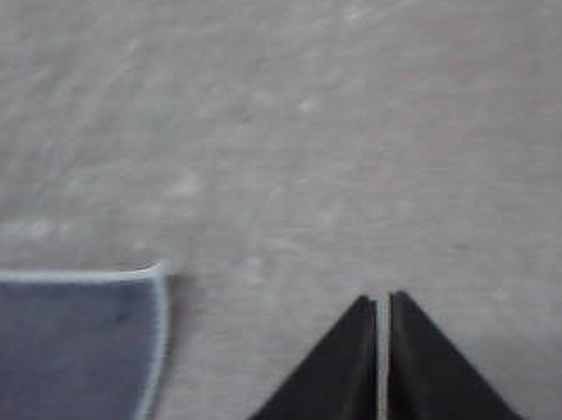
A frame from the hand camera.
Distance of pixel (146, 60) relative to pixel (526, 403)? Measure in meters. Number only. 0.361
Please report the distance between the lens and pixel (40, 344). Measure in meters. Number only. 0.424
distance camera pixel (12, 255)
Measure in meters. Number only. 0.472
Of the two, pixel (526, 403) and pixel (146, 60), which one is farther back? pixel (146, 60)
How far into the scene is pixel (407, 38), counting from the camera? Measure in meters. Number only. 0.493
